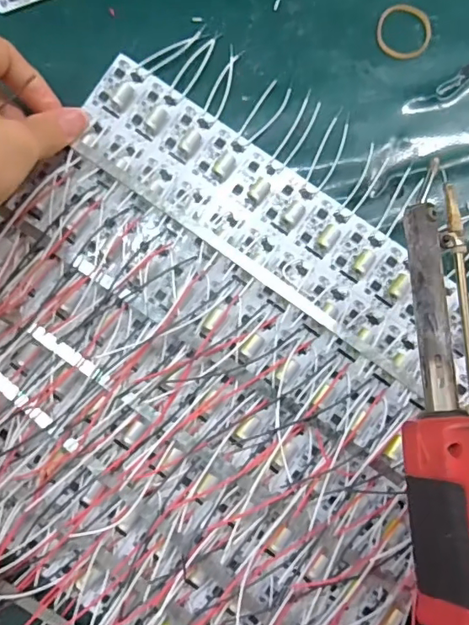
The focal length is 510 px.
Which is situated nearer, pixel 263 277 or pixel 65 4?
pixel 263 277

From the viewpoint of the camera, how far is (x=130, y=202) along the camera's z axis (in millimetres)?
282

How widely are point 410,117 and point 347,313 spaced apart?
4.58 inches

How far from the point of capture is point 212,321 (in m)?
0.265

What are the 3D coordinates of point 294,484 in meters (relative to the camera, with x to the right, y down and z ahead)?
(0.031, 0.087, 0.256)

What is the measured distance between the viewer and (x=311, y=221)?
27.7 cm

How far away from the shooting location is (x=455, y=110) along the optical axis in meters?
0.283

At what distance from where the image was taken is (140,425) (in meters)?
0.261

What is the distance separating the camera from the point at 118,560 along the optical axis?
25.4 cm

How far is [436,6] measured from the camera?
0.294m

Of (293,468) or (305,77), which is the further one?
(305,77)

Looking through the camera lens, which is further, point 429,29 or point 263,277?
point 429,29

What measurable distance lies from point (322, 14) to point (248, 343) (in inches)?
7.60

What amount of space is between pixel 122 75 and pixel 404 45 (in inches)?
6.25

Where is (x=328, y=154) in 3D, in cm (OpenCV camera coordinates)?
(5.1, -8.5, 27.8)

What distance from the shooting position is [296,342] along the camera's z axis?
26.8cm

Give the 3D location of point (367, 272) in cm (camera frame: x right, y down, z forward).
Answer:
(7.1, -2.1, 27.2)

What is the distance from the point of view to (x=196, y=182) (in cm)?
28.3

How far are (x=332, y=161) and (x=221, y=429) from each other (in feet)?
0.506

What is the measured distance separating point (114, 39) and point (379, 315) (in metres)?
0.213

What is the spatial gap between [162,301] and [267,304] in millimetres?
56
